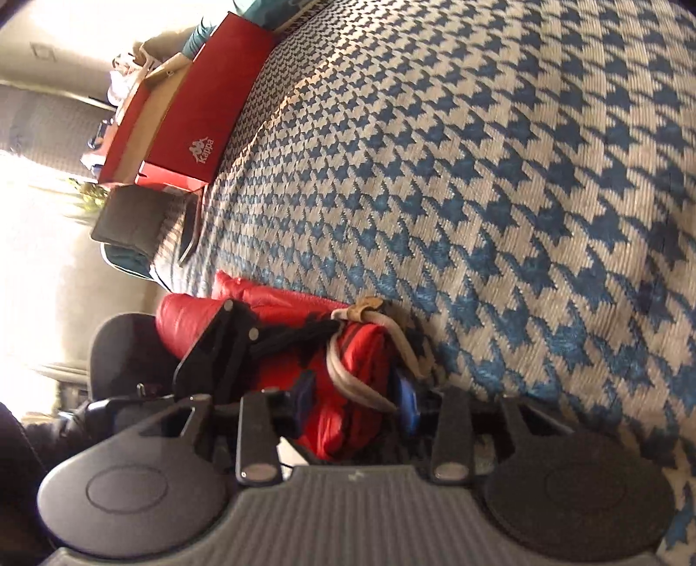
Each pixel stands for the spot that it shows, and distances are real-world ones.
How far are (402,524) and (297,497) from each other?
21 millimetres

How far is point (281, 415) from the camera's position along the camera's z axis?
93mm

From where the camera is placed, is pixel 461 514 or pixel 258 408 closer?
pixel 461 514

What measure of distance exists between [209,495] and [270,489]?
0.013 meters

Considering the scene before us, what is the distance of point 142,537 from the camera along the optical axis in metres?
0.036

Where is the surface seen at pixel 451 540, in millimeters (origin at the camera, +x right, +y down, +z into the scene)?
(16, 40, 43)

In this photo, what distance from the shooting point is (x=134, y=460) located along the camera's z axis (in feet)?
0.181

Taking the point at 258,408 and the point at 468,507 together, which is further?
the point at 258,408

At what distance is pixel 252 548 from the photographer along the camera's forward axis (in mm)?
41

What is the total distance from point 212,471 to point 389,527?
38 millimetres

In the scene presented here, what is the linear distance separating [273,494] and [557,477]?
59 mm

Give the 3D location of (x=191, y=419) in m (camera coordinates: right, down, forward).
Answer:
(-0.045, 0.031, 0.077)

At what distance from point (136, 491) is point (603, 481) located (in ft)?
0.322

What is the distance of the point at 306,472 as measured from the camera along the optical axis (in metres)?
0.061

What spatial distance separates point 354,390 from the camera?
12.5cm

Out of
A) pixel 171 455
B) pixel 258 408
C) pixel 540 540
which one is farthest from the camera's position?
pixel 258 408

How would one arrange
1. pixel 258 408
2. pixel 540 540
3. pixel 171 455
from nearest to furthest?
1. pixel 540 540
2. pixel 171 455
3. pixel 258 408

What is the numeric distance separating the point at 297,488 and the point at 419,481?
25 mm

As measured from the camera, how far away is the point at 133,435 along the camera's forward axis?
63 millimetres

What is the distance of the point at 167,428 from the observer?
0.075 m

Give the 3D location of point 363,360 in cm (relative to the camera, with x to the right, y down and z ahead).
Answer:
(0.3, 2.2, 12.9)

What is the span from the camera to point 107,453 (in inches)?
2.14

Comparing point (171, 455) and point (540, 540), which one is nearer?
point (540, 540)
